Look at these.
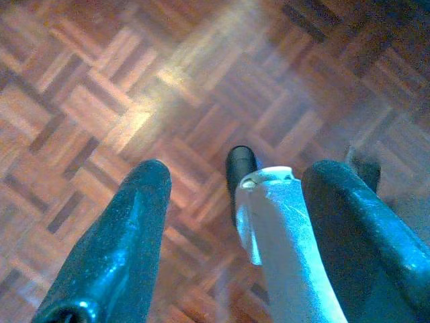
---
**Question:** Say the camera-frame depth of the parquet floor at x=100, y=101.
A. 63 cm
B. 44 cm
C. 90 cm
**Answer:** A

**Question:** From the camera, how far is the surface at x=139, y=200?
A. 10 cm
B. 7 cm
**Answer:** B

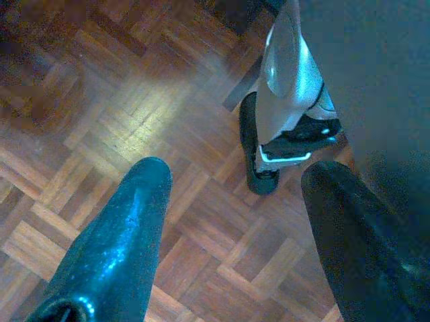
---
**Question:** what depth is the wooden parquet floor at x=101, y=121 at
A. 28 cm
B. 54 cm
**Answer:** B

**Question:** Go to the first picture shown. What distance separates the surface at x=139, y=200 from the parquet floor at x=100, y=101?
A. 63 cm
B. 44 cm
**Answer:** A

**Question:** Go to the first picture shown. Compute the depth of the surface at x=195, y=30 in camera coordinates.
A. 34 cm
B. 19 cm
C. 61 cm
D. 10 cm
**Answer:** C

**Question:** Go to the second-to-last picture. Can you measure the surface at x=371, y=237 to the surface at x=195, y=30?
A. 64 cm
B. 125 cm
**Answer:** A

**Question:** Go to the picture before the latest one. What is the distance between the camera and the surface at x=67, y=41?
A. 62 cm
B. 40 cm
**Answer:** A

